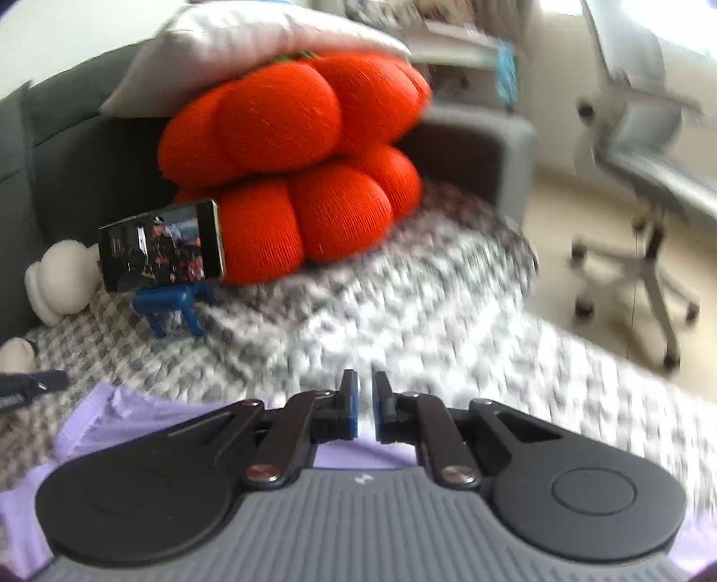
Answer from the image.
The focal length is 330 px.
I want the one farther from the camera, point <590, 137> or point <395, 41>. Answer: Point <590, 137>
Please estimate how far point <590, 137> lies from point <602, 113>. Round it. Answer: 3 in
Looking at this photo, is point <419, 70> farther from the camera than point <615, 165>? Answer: Yes
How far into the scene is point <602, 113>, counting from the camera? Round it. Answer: 21 in
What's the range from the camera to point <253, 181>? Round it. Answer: 14 in
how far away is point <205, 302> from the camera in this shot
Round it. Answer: 14 in
